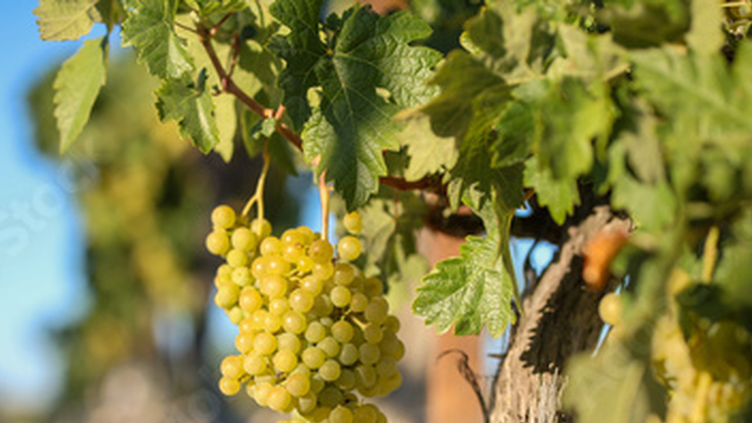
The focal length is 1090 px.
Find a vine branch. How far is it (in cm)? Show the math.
Position in the image: (287, 129)
Opposite edges: (197, 37), (443, 193)
Apparent span = √((443 - 197)² + (193 - 37)²) = 291 px
Actual span ≈ 17.1 cm
Depth = focal length × actual span / apparent span = 1090 × 17.1 / 291 = 64.1 cm
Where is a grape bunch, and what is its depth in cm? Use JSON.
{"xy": [312, 372], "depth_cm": 58.9}
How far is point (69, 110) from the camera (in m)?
0.679
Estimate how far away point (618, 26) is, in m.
0.497
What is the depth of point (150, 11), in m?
0.588
